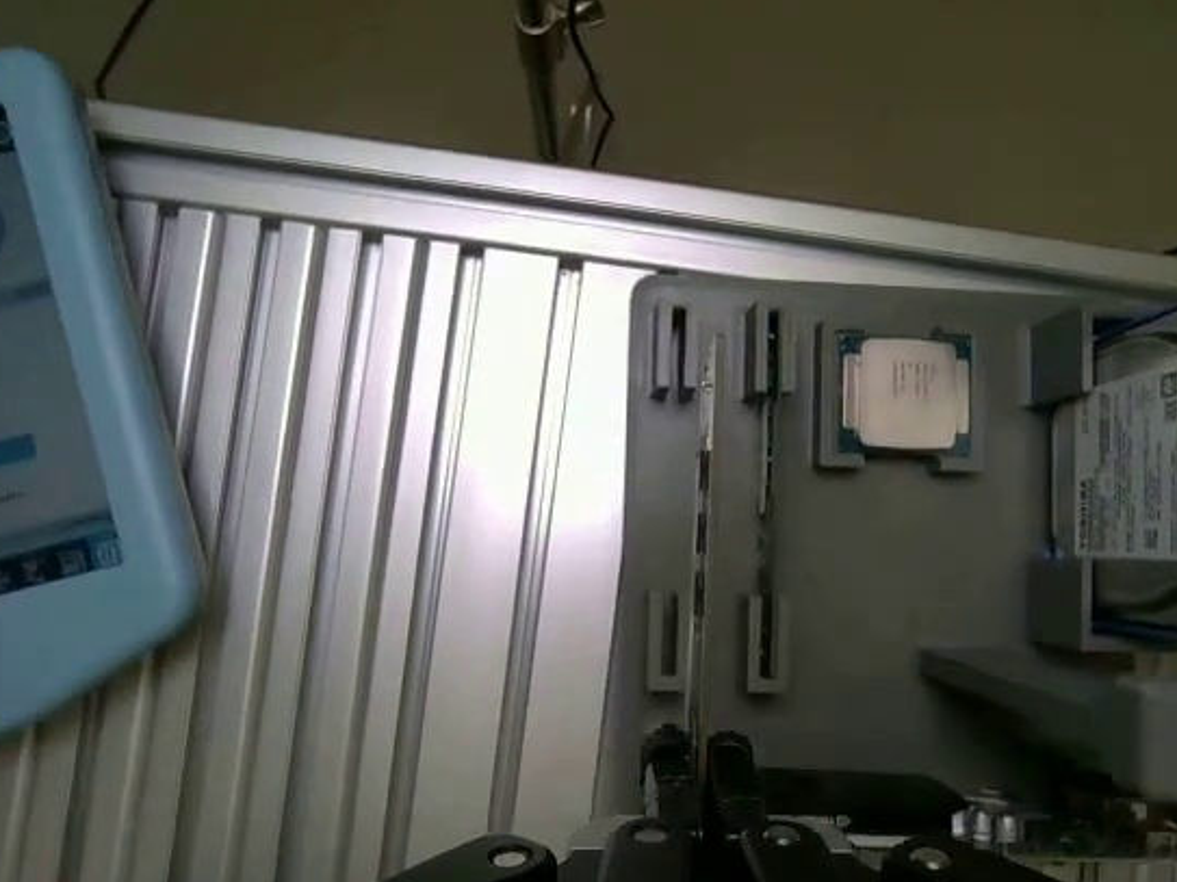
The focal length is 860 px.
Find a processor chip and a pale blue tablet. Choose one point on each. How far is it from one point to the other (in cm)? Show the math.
Processor chip: at (902, 397), depth ≈ 32.0 cm
Pale blue tablet: at (20, 373), depth ≈ 28.6 cm
Offset in the image plane ≈ 30.9 cm
Depth offset = 32.0 − 28.6 = 3.4 cm
Distance = √(offset in the image plane² + depth offset²) = √(30.9² + 3.4²) = 31.1 cm
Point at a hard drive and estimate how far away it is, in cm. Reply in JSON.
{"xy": [1169, 493], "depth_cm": 26.2}
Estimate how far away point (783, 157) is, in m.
1.215
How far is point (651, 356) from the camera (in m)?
0.323
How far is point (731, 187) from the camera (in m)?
1.211
